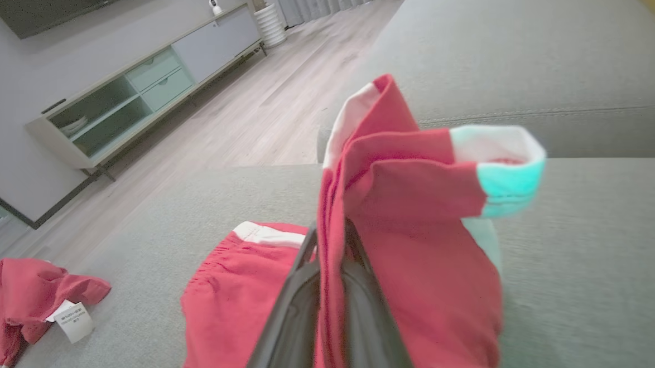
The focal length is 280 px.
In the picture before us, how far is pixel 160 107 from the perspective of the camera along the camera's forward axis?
2.02 meters

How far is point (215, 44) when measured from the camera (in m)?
2.40

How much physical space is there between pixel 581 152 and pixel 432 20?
47.2cm

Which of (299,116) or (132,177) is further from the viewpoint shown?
(132,177)

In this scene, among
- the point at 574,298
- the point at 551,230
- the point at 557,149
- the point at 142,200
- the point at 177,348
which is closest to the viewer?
the point at 574,298

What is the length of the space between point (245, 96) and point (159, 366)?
2.13 metres

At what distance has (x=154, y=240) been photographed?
35.8cm

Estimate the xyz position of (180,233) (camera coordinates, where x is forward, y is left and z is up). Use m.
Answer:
(0.346, 0.187, -0.063)

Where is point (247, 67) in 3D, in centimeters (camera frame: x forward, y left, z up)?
(281.9, 78.9, 114.9)

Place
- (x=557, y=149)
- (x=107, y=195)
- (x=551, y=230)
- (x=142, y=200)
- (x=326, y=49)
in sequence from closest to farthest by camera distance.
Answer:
(x=551, y=230)
(x=557, y=149)
(x=142, y=200)
(x=107, y=195)
(x=326, y=49)

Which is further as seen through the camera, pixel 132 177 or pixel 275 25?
pixel 275 25

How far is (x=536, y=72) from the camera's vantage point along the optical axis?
0.37 metres

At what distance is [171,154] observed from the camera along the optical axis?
1750 mm

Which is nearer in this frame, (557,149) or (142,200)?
(557,149)

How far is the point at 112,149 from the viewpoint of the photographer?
1.76 metres

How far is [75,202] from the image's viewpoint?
175.8 cm

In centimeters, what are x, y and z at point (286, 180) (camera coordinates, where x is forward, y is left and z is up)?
(36.3, 5.4, 0.4)

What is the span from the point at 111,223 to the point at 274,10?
2701 mm

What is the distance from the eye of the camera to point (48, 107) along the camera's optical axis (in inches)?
68.06

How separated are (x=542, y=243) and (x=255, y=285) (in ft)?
0.61

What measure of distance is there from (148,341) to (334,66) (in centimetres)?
192.7

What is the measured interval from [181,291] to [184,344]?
61mm

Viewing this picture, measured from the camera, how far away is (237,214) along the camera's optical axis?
0.33 metres
